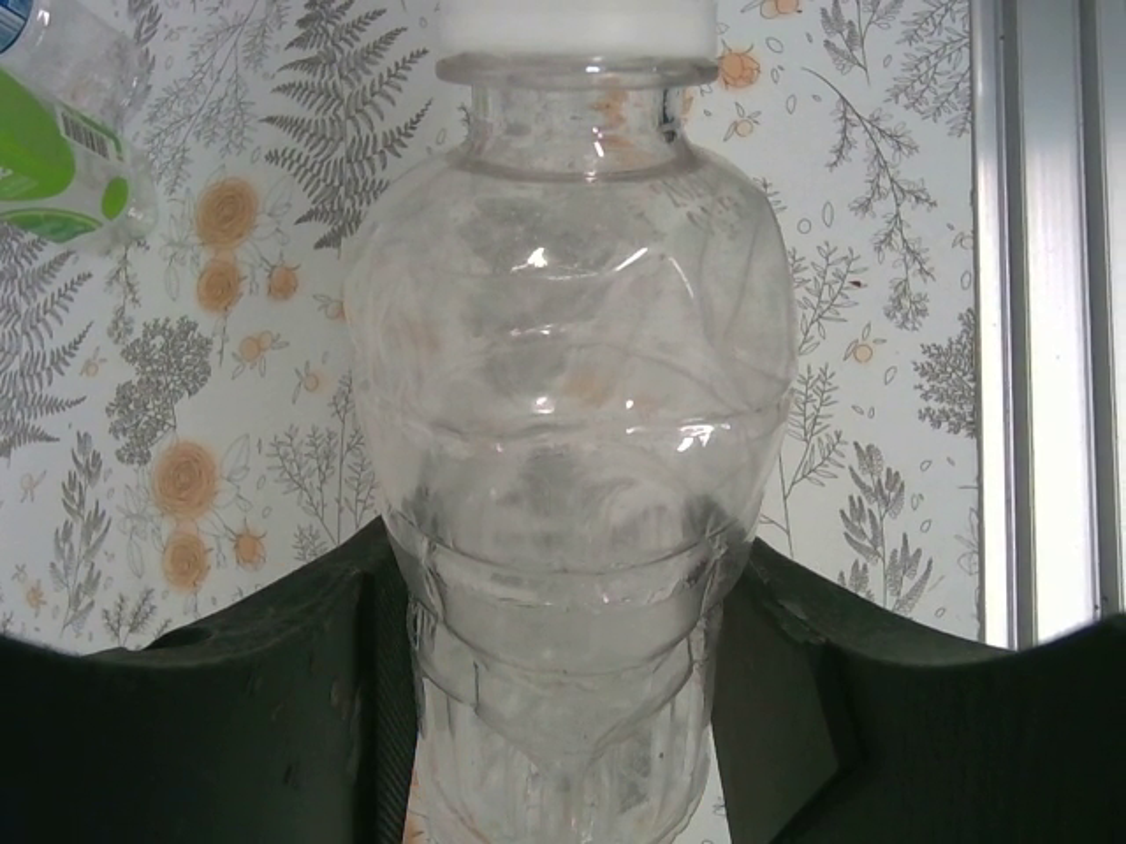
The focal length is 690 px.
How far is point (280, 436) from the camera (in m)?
0.353
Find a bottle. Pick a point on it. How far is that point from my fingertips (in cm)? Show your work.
Where the fingertips would meet: at (562, 510), depth ≈ 14.9 cm
Bottle: at (76, 189), depth ≈ 33.8 cm
Ahead = object depth - fingertip depth = 33.8 - 14.9 = 18.9 cm
Right of the fingertips ≈ -23.9 cm
Down from the fingertips ≈ -13.5 cm
Total distance = √(ahead² + right² + down²) = √(18.9² + (-23.9)² + (-13.5)²) = 33.3 cm
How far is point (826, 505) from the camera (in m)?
0.291
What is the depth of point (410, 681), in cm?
12.0
